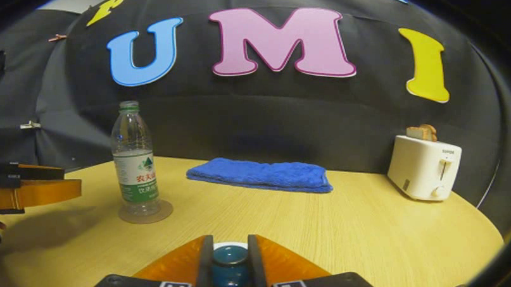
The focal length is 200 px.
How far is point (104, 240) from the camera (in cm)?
23.4
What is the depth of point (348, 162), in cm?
54.4
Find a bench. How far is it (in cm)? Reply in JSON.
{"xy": [361, 230], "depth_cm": 25.3}
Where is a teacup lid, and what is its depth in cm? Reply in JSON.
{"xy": [229, 271], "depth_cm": 10.8}
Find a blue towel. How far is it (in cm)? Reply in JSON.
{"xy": [260, 175], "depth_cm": 49.4}
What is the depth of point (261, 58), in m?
0.494
